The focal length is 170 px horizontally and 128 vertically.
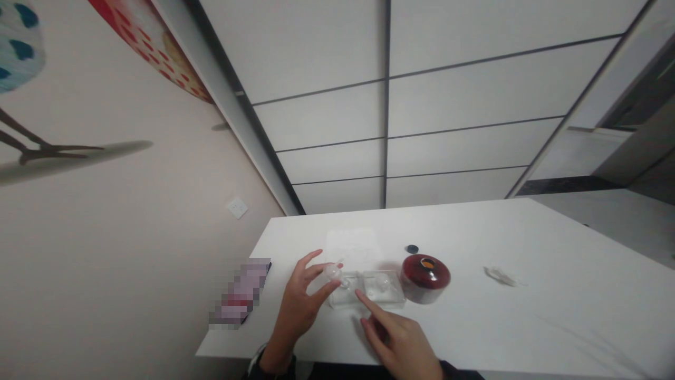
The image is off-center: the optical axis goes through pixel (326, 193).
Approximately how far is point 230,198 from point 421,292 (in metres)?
0.696

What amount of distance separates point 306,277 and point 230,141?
2.390 ft

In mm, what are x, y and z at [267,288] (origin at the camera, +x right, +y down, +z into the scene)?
(-139, 297, 392)

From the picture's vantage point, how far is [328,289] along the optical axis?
0.264 m

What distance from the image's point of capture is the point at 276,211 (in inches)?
37.73

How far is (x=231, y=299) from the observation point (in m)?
0.404

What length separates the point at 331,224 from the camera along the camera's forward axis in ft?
1.866

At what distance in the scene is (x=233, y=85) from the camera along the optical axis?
0.699m

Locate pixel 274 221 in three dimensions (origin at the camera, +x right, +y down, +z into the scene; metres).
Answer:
(-0.199, 0.146, 0.635)

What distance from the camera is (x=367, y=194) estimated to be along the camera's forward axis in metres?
0.926

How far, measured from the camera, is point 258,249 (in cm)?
52.7

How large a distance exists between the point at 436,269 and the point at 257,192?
30.28 inches

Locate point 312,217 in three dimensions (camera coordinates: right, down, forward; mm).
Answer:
(-54, 120, 609)

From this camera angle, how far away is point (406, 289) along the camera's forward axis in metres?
0.329

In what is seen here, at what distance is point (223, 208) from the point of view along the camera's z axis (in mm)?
634

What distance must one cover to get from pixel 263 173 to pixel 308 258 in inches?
26.60

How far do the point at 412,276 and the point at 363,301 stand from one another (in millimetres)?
101
